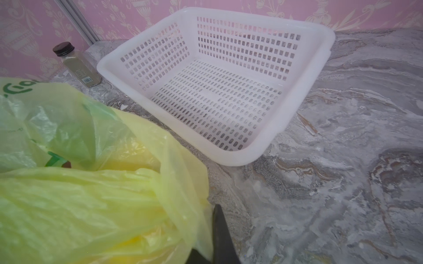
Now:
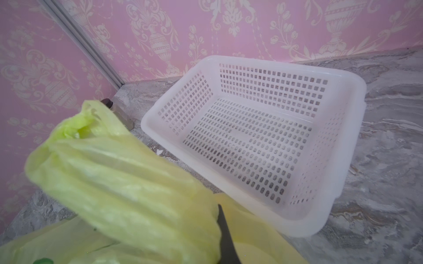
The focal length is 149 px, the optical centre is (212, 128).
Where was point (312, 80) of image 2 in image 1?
[286, 35]
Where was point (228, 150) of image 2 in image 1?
[195, 107]
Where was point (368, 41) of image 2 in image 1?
[353, 16]
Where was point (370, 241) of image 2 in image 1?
[314, 193]
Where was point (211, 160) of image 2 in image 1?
[176, 116]
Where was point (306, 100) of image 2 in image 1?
[279, 60]
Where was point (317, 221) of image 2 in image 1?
[254, 151]
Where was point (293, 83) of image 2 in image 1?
[267, 40]
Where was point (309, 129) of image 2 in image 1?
[279, 93]
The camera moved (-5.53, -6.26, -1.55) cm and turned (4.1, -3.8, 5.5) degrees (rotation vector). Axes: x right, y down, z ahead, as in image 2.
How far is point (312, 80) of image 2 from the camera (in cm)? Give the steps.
Same point in image 1: (286, 35)
Lens distortion: small, but non-square pixels can throw off triangulation
Depth by eye ≈ 28.3 cm
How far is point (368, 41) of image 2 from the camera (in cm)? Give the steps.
Same point in image 1: (353, 16)
Lens distortion: small, but non-square pixels can throw off triangulation
Depth by eye ≈ 40.2 cm
